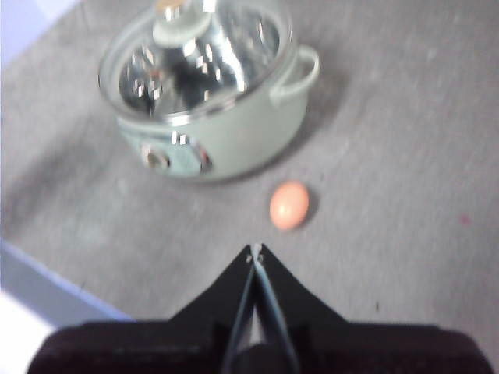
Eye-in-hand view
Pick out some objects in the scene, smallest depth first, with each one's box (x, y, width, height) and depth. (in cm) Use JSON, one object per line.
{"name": "brown egg", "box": [270, 181, 40, 49], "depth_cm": 39.2}
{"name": "light green electric pot", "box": [99, 0, 221, 180], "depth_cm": 54.7}

